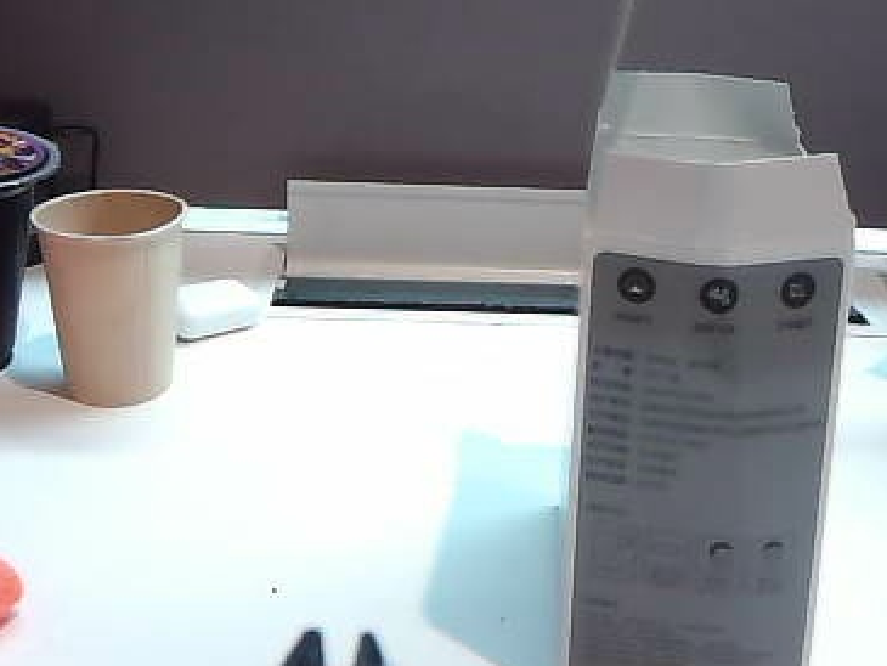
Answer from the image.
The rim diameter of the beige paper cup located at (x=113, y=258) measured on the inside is 6 cm.
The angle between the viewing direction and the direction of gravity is 66°.
